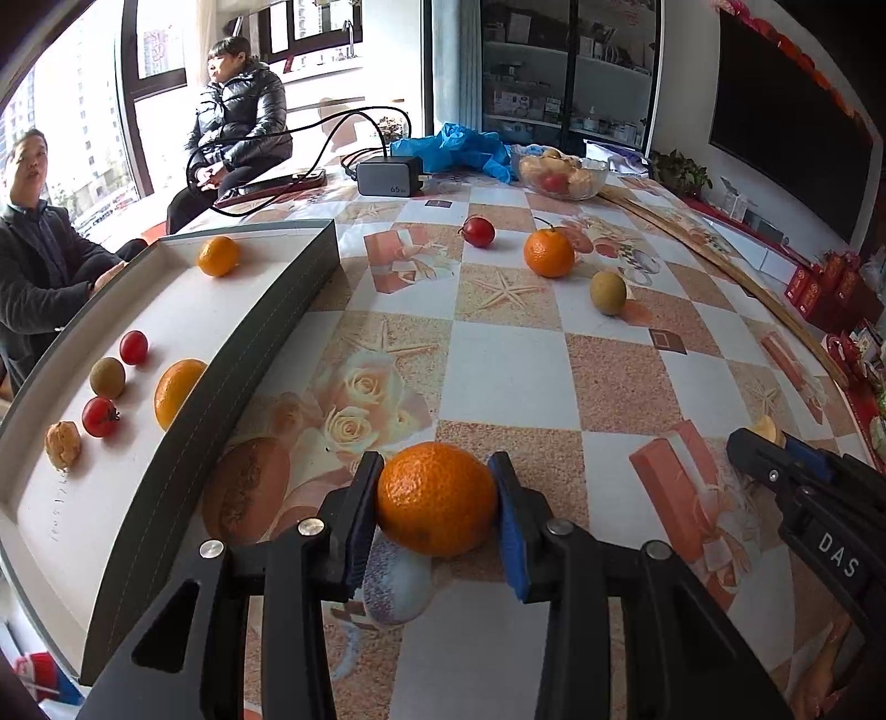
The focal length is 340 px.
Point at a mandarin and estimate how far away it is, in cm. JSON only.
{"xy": [435, 496], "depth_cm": 8.8}
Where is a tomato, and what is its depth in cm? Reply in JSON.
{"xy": [478, 231], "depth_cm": 23.4}
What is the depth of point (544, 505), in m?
0.086
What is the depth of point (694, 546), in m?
0.098
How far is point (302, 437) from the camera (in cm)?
13.6
